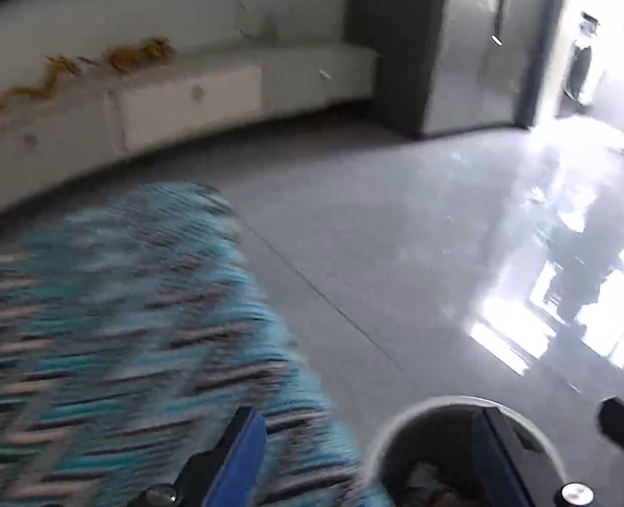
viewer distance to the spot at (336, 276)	105cm
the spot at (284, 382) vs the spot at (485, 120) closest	the spot at (284, 382)
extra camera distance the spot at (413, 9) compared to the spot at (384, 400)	76cm
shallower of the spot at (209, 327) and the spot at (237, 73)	the spot at (209, 327)
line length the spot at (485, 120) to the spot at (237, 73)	130cm
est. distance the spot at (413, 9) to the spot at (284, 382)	176cm
